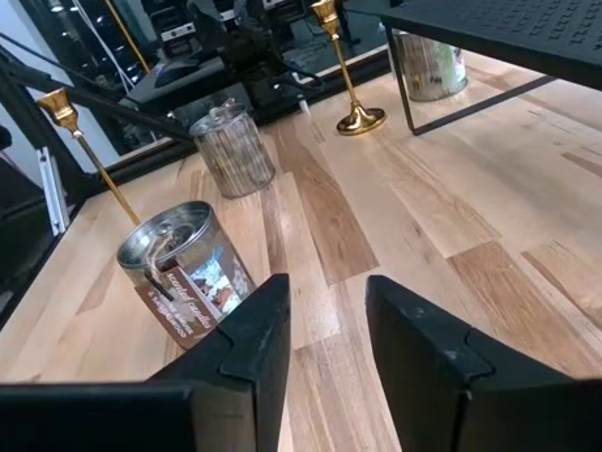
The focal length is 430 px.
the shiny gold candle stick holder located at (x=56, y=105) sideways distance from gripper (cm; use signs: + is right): -23.1
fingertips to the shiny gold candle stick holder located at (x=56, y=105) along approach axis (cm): 30.6
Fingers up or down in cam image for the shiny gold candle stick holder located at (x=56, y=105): up
